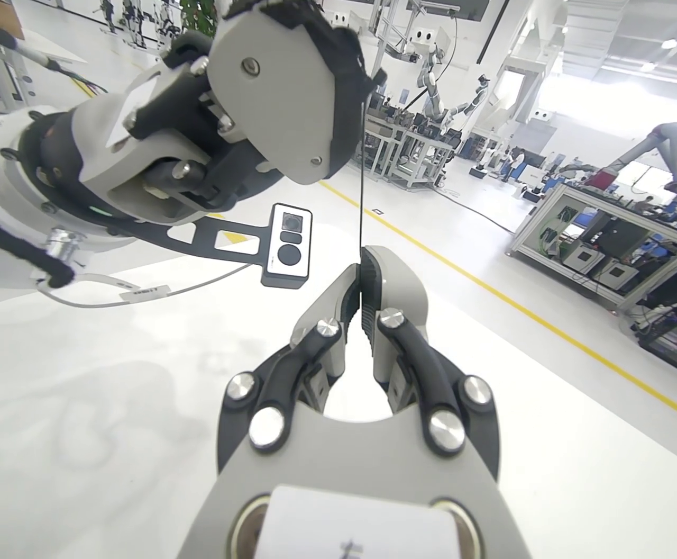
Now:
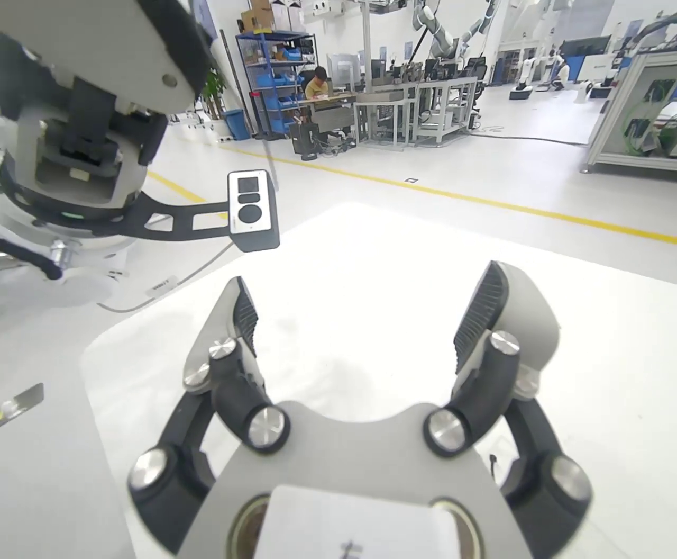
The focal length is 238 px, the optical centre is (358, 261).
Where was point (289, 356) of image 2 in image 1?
hidden
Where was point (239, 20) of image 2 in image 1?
out of view
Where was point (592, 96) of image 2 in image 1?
[524, 196]
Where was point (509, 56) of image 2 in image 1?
[477, 139]
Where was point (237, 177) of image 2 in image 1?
[283, 211]
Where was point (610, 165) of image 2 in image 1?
[526, 256]
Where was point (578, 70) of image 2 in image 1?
[520, 173]
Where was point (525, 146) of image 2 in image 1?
[472, 217]
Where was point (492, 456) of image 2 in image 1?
hidden
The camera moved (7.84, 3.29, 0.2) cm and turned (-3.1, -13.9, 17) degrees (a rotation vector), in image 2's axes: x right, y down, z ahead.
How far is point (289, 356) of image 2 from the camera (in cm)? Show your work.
Same point in image 1: hidden, so can't triangulate
Estimated depth: about 30.4 cm
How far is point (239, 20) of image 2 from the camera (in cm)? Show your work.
Same point in image 1: out of view, so can't triangulate
Estimated depth: about 391.2 cm
